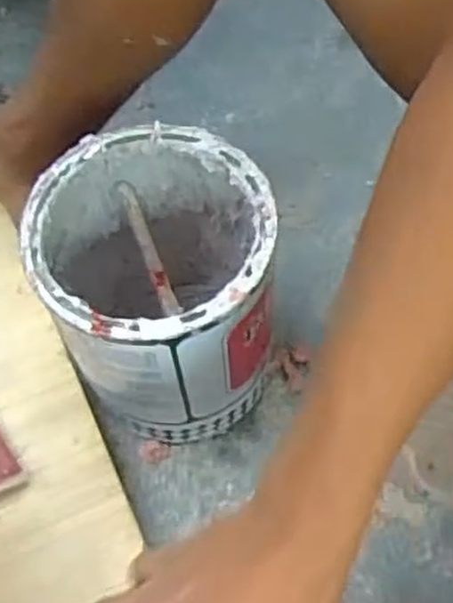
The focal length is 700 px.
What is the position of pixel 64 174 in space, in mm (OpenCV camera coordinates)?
(-112, -88, 487)

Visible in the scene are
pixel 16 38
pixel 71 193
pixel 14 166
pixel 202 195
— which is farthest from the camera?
pixel 16 38

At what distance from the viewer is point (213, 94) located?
808 millimetres

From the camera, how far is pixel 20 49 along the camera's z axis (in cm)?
87.7

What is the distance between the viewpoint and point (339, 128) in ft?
2.67

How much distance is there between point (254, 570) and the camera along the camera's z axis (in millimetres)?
312

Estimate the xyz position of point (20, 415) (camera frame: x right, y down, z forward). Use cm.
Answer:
(-17.2, 9.5, 58.1)

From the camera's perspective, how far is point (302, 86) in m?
0.84

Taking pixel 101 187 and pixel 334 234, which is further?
pixel 334 234

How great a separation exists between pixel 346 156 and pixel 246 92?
0.14 metres

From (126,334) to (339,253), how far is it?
328mm

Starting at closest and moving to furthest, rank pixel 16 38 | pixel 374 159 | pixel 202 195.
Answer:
pixel 202 195 → pixel 374 159 → pixel 16 38

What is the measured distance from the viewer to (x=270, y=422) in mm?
611

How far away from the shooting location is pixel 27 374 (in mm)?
598

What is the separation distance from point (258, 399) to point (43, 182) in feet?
0.85

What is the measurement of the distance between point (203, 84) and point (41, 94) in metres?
0.26

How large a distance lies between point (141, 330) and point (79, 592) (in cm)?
21.8

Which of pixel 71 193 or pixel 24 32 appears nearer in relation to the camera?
pixel 71 193

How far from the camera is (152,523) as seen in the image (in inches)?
22.32

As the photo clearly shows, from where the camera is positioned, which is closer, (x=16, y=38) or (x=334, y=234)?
(x=334, y=234)

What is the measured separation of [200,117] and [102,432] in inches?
15.32

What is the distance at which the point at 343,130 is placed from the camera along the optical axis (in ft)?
2.66

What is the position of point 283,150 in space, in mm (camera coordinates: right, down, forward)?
(62, -163, 768)
